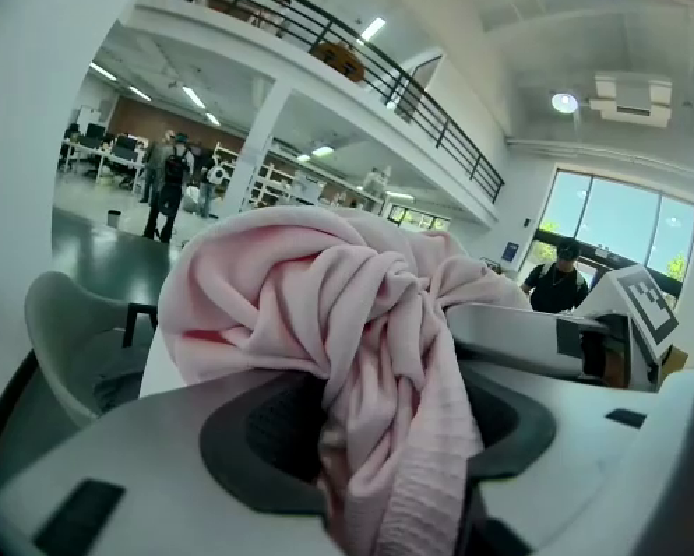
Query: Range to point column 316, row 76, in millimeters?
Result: 1924 mm.
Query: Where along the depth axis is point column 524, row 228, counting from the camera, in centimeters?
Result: I'd estimate 383.5 cm.
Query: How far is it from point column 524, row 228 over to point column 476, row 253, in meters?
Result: They're about 1.341 m apart.
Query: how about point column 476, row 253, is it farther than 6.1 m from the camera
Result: No
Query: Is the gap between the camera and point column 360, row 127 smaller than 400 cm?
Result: Yes
